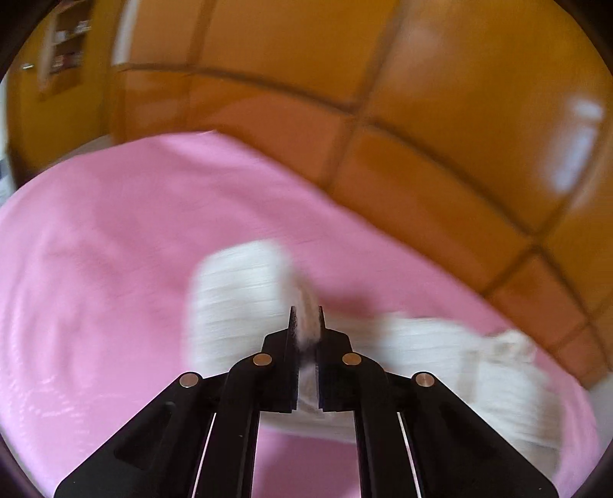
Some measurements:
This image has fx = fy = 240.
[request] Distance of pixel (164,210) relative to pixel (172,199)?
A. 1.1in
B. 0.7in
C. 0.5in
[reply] A. 1.1in
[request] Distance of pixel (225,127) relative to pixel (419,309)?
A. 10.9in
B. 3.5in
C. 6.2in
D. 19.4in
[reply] D. 19.4in
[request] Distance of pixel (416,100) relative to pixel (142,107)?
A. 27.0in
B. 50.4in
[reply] A. 27.0in
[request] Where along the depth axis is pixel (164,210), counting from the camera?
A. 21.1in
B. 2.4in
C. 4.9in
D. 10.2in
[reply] D. 10.2in
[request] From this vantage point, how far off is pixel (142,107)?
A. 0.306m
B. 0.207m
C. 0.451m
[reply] C. 0.451m
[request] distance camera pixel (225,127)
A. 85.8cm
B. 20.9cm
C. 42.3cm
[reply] C. 42.3cm
